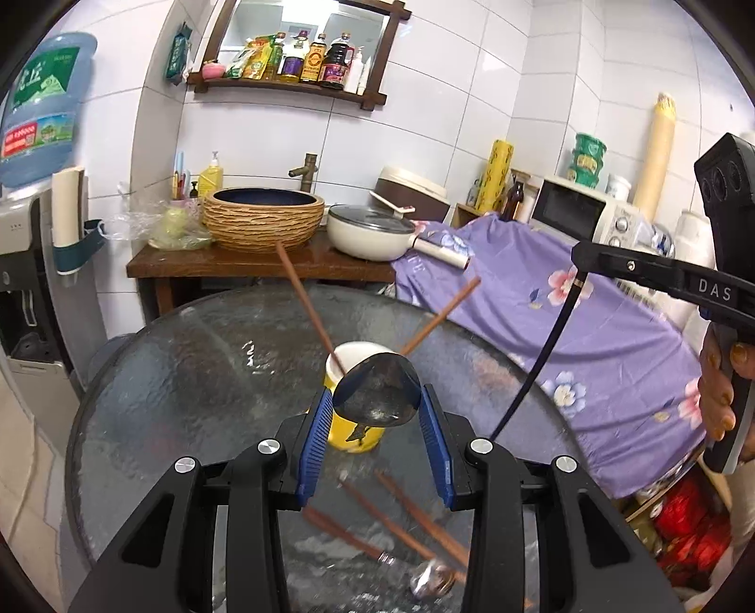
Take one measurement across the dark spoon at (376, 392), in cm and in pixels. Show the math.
True span ≈ 3.4 cm
Endpoints: (372, 355), (380, 428)
Span in pixels = sqrt((380 - 372)^2 + (428 - 355)^2) = 73 px
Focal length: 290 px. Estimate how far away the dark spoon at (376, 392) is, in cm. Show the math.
Depth = focal length * true span / span in pixels = 290 * 3.4 / 73 = 13.5 cm
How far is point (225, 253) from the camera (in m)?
0.719
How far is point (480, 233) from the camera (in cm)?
112.5
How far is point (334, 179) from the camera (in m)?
1.088
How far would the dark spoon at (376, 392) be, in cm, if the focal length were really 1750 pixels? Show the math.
Depth = focal length * true span / span in pixels = 1750 * 3.4 / 73 = 81.5 cm
